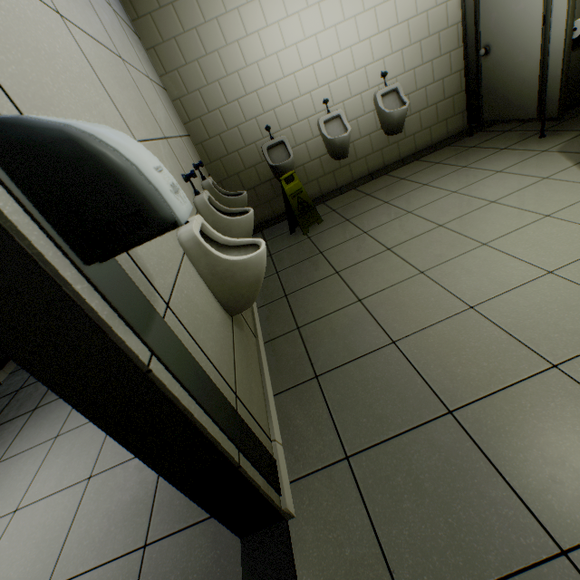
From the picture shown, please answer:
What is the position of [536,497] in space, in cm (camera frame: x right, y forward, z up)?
(82, 97, -70)

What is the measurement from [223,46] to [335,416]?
394 centimetres

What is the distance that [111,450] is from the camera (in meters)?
1.87

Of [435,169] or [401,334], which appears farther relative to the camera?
[435,169]

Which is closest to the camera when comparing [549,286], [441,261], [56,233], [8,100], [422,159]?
[56,233]

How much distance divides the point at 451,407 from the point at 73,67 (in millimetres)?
2037

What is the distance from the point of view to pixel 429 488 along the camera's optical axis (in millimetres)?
1099

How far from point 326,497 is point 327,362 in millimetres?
722

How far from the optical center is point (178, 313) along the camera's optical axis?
3.31 ft

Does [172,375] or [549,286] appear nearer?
[172,375]

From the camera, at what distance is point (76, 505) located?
163cm

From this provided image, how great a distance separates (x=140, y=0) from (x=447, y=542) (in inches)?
187

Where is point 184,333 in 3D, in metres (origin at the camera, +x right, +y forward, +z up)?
(-0.36, 0.98, -0.15)

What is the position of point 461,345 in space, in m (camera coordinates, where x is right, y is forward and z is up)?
(0.91, 1.53, -0.29)

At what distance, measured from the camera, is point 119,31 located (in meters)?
2.16

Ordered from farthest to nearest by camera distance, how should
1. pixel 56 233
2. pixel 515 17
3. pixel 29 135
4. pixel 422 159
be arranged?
1. pixel 422 159
2. pixel 515 17
3. pixel 56 233
4. pixel 29 135

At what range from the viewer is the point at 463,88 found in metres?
3.95

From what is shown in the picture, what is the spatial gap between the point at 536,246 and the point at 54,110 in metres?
2.55

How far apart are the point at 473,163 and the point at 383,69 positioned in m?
1.64

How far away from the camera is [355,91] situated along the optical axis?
3.71 m

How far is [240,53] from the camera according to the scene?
10.9 feet

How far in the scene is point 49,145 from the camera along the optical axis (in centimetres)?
52

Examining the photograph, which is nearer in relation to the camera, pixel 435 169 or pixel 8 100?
pixel 8 100
